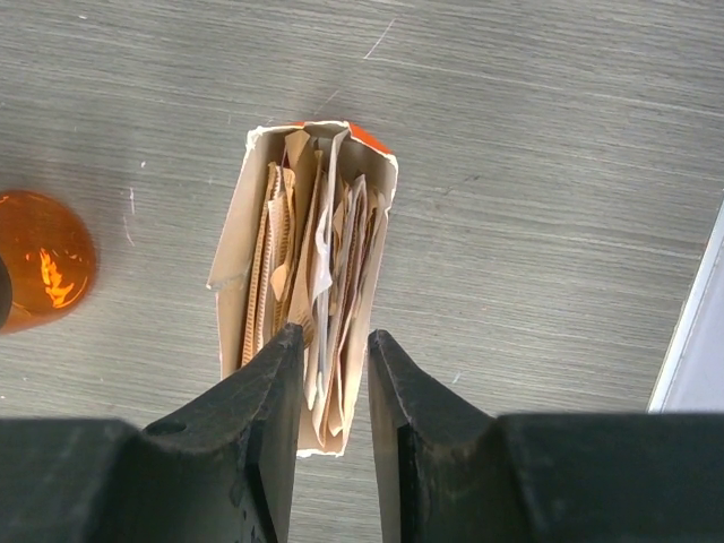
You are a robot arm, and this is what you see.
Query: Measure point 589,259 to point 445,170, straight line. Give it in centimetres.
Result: 11.6 centimetres
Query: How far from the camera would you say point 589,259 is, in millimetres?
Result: 332 millimetres
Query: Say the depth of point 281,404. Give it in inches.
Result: 3.8 inches
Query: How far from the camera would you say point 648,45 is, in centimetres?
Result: 30.2 centimetres
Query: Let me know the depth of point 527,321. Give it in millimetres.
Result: 342 millimetres
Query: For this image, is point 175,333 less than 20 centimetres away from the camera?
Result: No
